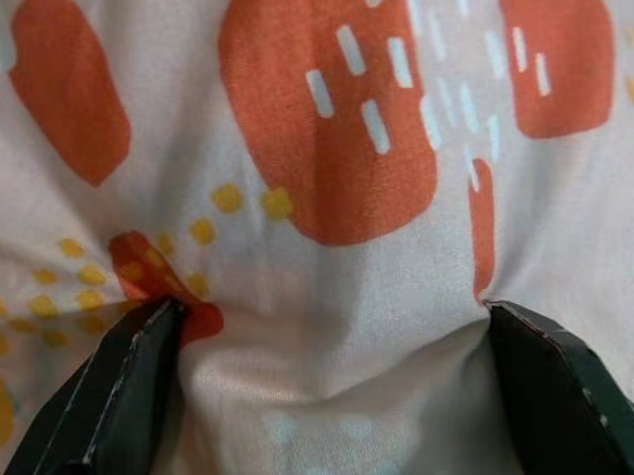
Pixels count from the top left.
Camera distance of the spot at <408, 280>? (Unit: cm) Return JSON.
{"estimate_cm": 8.3}

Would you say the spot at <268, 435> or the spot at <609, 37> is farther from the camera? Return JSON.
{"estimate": "spot at <609, 37>"}

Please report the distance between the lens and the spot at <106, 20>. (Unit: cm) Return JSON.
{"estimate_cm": 7.2}

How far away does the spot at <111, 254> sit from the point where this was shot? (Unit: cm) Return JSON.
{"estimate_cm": 9.1}

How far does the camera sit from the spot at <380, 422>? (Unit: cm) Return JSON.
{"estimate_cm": 8.6}

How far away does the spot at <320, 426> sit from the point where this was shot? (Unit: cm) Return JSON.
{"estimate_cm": 8.5}

